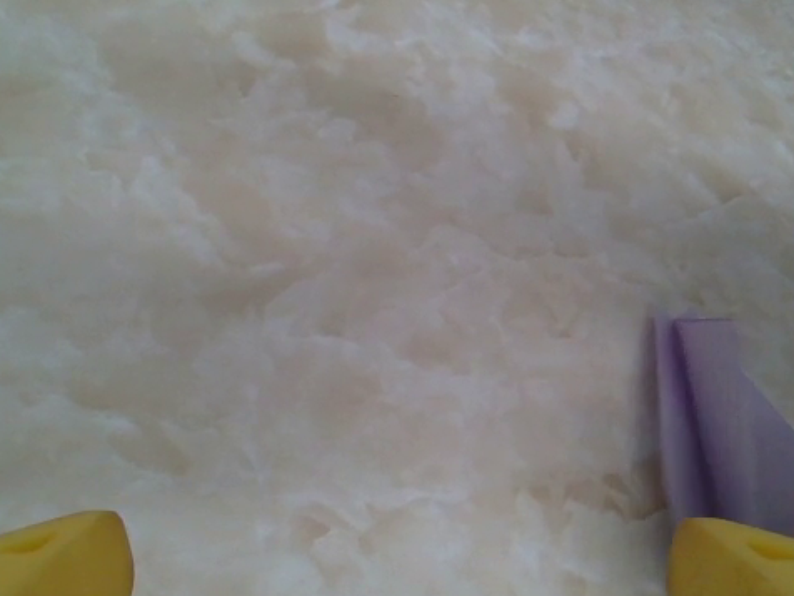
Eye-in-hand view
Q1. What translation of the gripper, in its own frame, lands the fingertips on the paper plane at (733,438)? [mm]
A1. Right: 156 mm, down: 116 mm, forward: 180 mm

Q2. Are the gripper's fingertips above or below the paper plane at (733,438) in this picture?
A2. Below

